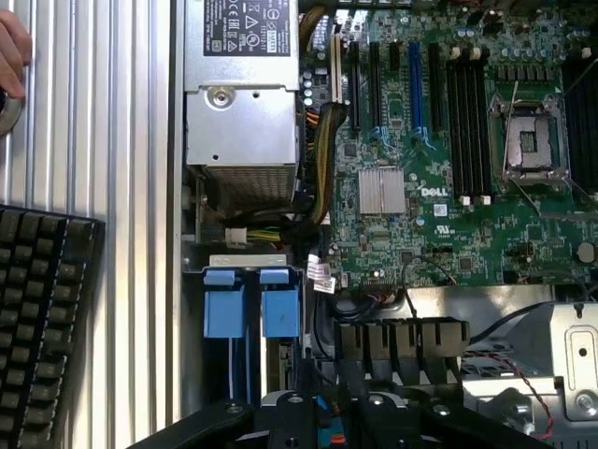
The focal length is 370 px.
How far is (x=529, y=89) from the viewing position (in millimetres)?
371

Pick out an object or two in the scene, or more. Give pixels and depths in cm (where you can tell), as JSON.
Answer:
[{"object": "small blue-and-orange wire connector", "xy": [327, 436]}, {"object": "keyboard", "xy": [38, 308], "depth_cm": 32.0}]

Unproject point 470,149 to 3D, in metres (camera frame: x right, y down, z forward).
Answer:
(0.170, -0.079, 0.362)

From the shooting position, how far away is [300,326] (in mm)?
214

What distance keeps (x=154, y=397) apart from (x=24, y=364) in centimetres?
11.6

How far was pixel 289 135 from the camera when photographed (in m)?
0.210

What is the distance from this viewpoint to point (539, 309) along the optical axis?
0.288m

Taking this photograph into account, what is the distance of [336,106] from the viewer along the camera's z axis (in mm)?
285

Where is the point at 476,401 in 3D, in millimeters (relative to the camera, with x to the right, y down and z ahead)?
(130, 126, 265)

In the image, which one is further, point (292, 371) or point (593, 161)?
point (593, 161)

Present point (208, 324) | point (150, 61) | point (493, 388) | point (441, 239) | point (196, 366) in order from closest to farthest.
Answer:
point (208, 324) < point (196, 366) < point (493, 388) < point (441, 239) < point (150, 61)

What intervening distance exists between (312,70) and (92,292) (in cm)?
30.4

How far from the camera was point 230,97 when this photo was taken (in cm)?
21.1

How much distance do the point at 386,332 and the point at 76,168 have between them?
33.5 cm

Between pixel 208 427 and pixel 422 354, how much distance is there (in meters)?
0.220

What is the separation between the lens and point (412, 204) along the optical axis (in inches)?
14.02

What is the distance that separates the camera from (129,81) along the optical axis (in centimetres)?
38.0

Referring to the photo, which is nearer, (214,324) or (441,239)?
(214,324)
